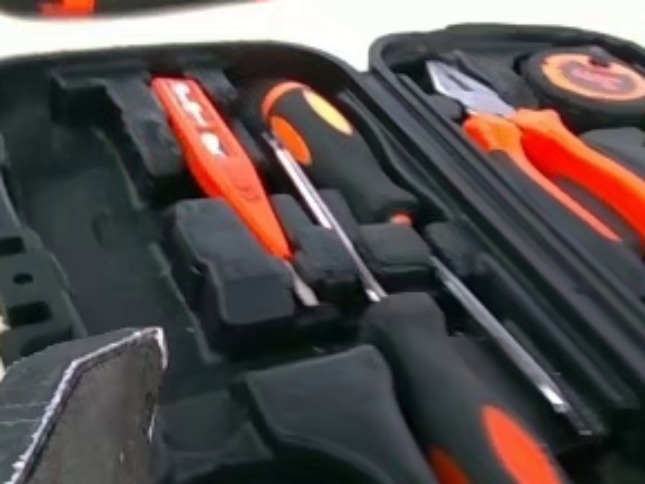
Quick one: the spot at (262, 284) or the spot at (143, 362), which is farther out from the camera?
spot at (262, 284)
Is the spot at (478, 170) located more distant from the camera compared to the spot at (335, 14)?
Nope.
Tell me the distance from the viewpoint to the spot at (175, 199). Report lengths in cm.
28.2
